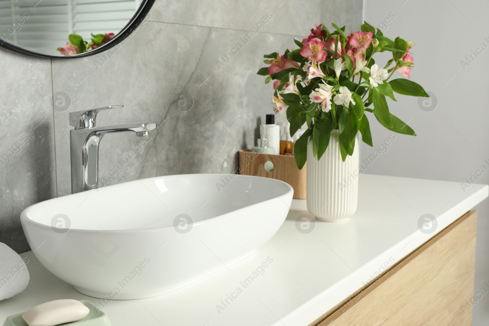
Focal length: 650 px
What's the camera-distance offset of the wooden toiletry holder seen at <277, 171> beyond the white ribbed vase seen at <333, 181>? In meters, please. Tell me briefly. -> The gap is 0.22 meters.
Which one is more distant from the lens: the cosmetic bottle seen at <272, 133> or the bouquet of alstroemeria? Tell me briefly. -> Farther: the cosmetic bottle
The point at <254, 113> is it farther from camera than the white vessel sink? -> yep
How far off is the white ribbed vase seen at <333, 181> from the white vessel sink seen at <153, 230>? In meters, please. Tell me briefly. -> My estimate is 0.50 meters.
